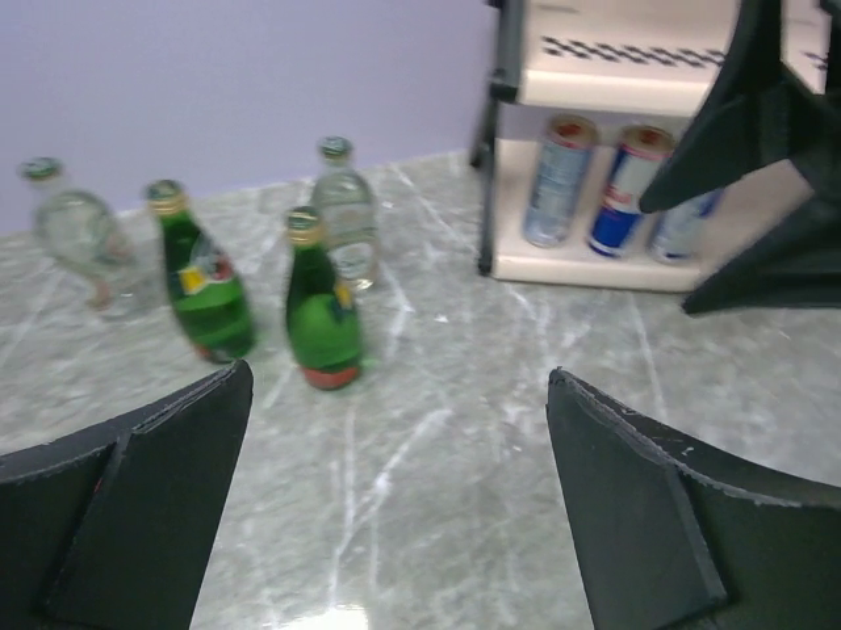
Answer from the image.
Q: The green bottle at column 205, row 289 sits toward which compass direction, east or west, if this photo was taken with the camera level and looking south?
A: east
Q: Which border of the frame, right or left, lies furthest from the green bottle at column 205, row 289?
A: right
Q: From the camera's view, to sweep the green cap at column 40, row 169 away from the gripper, do you sweep to the left?
A: yes
